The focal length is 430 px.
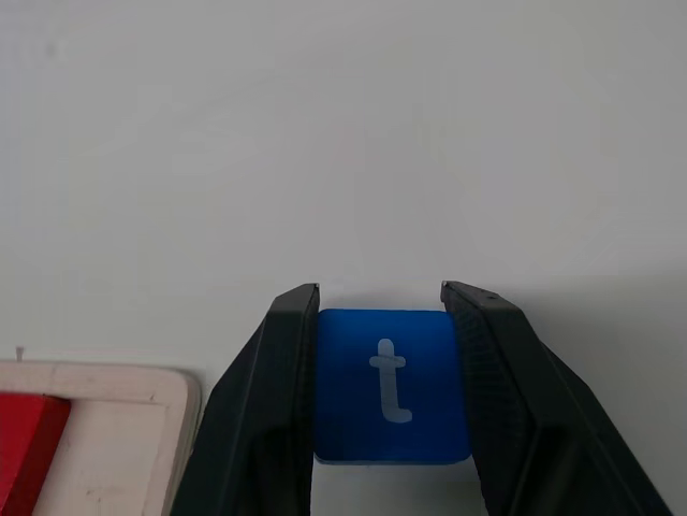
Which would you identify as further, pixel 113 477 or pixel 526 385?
pixel 113 477

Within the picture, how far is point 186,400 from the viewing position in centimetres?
12.0

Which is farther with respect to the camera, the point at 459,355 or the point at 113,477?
the point at 113,477

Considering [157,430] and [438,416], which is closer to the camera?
[438,416]

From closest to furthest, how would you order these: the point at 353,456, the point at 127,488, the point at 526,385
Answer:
the point at 526,385 < the point at 353,456 < the point at 127,488

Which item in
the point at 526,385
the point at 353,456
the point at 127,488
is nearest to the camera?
the point at 526,385

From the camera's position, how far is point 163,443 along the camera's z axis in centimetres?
11.7

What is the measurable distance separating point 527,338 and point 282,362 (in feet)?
0.13

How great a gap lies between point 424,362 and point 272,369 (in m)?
0.04

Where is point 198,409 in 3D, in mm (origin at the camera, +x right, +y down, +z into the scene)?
(-40, 43, 121)

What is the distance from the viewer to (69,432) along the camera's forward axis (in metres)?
0.12

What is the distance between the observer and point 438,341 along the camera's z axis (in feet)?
0.31

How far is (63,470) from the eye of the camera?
119 mm

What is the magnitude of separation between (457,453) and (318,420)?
2.8 centimetres

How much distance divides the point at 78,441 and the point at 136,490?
0.03 metres

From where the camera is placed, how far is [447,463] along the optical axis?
8.4 cm

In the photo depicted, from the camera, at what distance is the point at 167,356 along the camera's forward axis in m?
0.13

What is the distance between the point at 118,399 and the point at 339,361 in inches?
2.99

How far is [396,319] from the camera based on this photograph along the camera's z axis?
0.10m

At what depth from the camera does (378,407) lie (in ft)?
0.29

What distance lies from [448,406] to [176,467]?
0.08 meters

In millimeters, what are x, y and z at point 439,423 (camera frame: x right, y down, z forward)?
(21, 33, 86)

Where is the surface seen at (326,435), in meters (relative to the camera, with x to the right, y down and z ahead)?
(-0.002, 0.035, 0.084)
